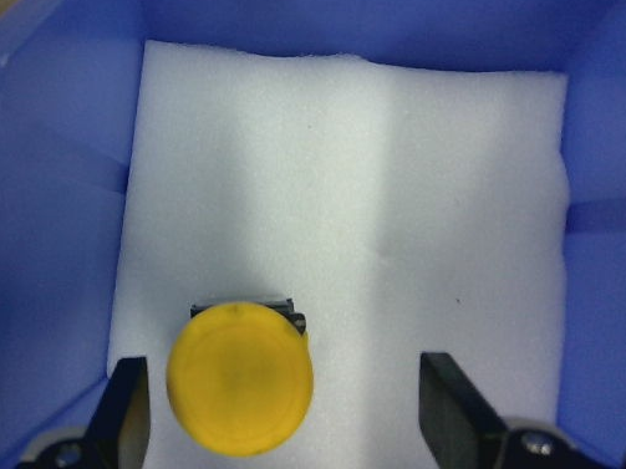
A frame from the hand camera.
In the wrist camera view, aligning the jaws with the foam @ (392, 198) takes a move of 48 mm to the right and 39 mm up.
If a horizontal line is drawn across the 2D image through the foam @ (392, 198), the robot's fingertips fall below it.
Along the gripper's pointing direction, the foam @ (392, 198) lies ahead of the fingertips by 72 mm.
